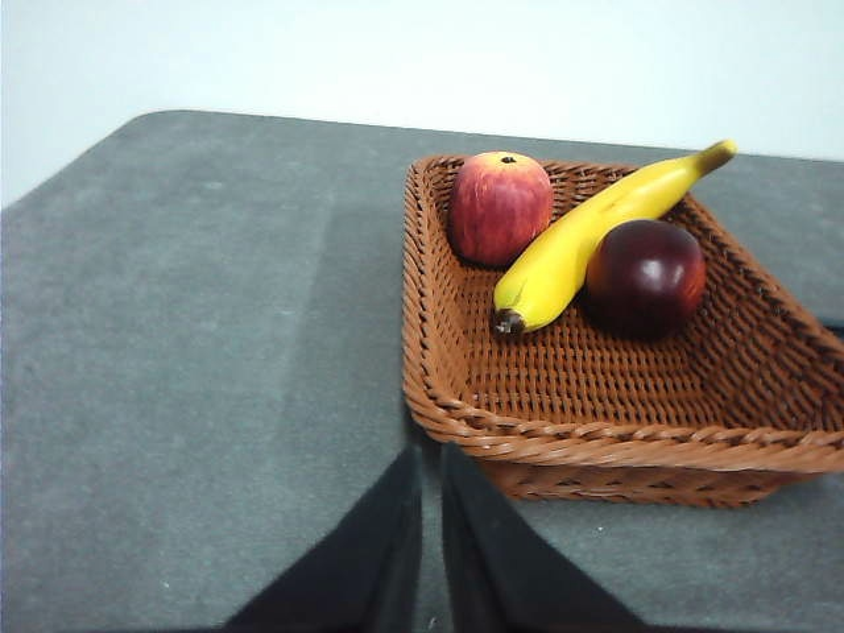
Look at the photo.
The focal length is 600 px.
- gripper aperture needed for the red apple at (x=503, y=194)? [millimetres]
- 66 millimetres
